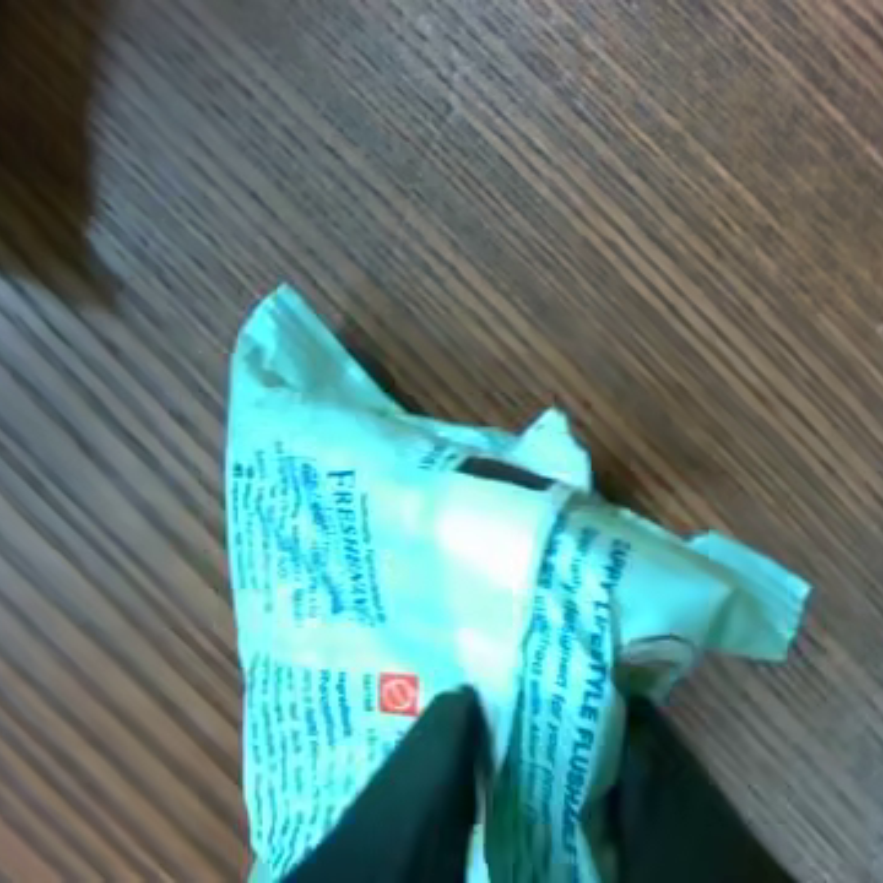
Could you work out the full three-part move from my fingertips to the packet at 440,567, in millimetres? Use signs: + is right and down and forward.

(-12, -21, +4)

